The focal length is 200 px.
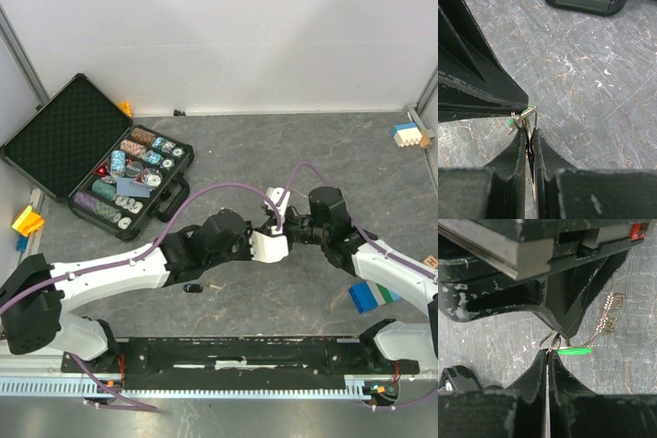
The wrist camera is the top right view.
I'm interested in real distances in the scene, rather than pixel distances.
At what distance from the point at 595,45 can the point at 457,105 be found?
284 mm

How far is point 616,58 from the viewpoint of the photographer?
31.9cm

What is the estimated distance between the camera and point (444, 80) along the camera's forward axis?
0.066 meters

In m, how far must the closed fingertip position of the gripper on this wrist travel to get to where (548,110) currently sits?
0.135

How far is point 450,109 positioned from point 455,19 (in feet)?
0.163

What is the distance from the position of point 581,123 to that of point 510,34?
182mm

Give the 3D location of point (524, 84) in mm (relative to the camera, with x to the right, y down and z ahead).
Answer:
(-34, -38, 292)

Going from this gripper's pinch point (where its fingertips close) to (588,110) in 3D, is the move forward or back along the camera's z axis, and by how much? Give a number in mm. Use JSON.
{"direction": "forward", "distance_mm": 139}

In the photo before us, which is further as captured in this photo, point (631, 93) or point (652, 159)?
point (631, 93)

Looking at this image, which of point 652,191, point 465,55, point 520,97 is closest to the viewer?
point 652,191

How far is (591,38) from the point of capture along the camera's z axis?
327mm

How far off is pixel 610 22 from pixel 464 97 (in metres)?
0.327

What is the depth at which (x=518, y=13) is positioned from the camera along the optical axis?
331mm

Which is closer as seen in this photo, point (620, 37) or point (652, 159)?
point (652, 159)

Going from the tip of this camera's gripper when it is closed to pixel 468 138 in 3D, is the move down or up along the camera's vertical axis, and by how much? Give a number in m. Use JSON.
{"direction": "down", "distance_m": 0.022}

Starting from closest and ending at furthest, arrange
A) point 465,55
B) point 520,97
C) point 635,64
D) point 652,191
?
point 652,191 < point 465,55 < point 520,97 < point 635,64

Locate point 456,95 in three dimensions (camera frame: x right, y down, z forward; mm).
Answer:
(-37, -6, 77)

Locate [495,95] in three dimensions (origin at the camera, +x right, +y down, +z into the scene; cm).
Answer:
(-2.7, -0.7, 10.0)

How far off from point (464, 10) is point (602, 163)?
238 millimetres

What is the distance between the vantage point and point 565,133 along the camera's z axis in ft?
0.900

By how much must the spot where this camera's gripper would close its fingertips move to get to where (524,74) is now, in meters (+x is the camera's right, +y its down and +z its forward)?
(-0.023, -0.071, 0.148)

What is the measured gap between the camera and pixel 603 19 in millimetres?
341

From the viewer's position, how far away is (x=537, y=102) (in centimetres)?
28.5

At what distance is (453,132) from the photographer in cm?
26.1

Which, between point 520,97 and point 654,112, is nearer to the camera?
point 520,97

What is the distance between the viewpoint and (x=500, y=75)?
0.383 feet

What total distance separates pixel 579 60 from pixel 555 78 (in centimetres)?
5.1
